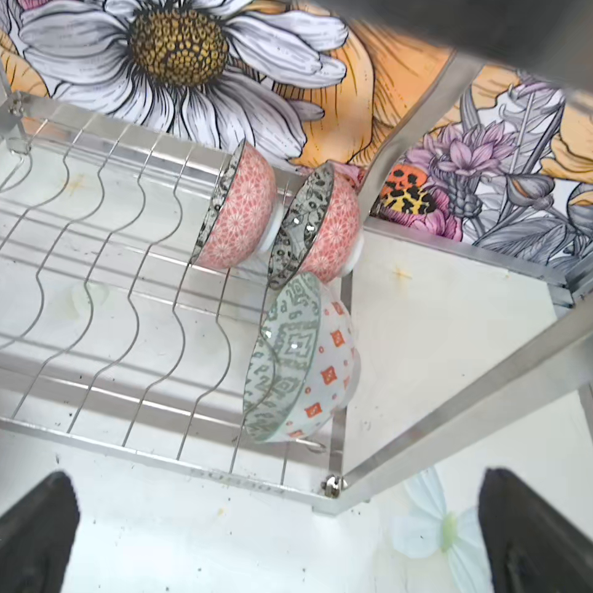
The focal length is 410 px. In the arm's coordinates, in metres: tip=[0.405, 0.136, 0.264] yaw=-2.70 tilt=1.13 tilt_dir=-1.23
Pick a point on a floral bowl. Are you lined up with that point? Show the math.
Floral bowl: pixel (304, 401)
Where the gripper would land if lowered vertically: (204, 563)
Error right in the picture ≈ 0.046 m
Error up in the picture ≈ 0.069 m
Picture right, in the arm's axes = (cos(yaw), sin(yaw)) = (cos(-2.70), sin(-2.70)) = (-0.904, -0.427)
Picture up, in the arm's axes = (-sin(yaw), cos(yaw)) = (0.427, -0.904)
Move = error right · picture right + error up · picture up = 0.046 · (-0.904, -0.427) + 0.069 · (0.427, -0.904) = (-0.012, -0.082) m
Goal = tip + move = (0.405, 0.136) + (-0.012, -0.082) = (0.393, 0.054) m
Distance to move = √((-0.012)² + (-0.082)²) = 0.083 m
Lined up (within 0.02 m)? 0.083 ≥ 0.02, so no
